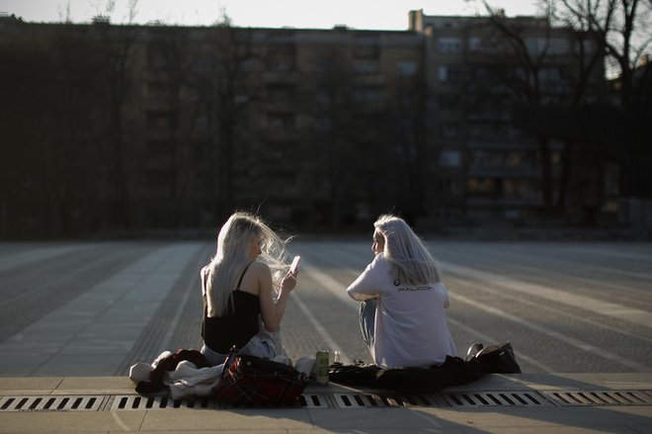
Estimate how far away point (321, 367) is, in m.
6.656
